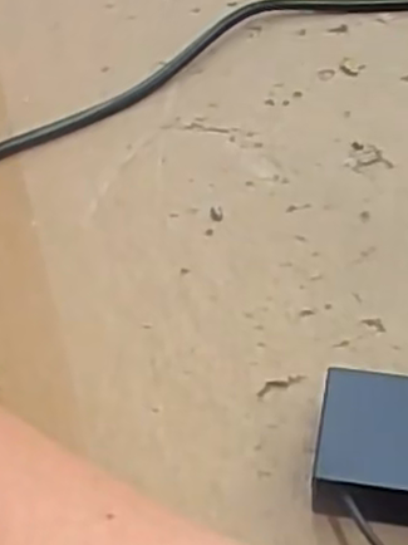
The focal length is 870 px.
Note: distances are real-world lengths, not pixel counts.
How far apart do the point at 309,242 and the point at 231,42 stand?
0.354ft

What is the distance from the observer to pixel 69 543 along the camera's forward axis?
0.154 meters

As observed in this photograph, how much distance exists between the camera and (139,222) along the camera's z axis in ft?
0.886

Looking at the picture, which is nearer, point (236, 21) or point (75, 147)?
point (75, 147)

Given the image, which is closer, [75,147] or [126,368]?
[126,368]

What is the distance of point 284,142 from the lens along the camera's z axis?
0.947 feet

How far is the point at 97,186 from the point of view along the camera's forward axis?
0.926 ft

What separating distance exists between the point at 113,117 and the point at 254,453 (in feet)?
0.449

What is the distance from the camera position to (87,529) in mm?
156

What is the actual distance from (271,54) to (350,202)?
84 mm

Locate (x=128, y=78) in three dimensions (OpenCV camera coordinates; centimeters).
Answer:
(-2.8, -7.3, 32.1)

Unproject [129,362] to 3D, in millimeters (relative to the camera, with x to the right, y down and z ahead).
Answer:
(-20, 24, 239)

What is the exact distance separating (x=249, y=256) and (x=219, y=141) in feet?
0.180

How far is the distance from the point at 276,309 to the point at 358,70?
11.1cm

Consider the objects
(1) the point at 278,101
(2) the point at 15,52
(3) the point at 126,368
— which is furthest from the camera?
(2) the point at 15,52

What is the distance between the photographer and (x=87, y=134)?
299mm

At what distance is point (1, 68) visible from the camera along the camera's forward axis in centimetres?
33.1

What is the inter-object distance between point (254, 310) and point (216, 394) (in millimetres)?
28

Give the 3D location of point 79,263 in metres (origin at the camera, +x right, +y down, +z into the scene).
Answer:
(-0.037, -0.003, 0.265)

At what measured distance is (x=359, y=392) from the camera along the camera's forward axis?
204mm

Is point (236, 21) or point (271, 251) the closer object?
point (271, 251)

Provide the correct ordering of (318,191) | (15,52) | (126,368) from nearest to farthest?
(126,368), (318,191), (15,52)

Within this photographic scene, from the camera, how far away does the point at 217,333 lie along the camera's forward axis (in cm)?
24.1
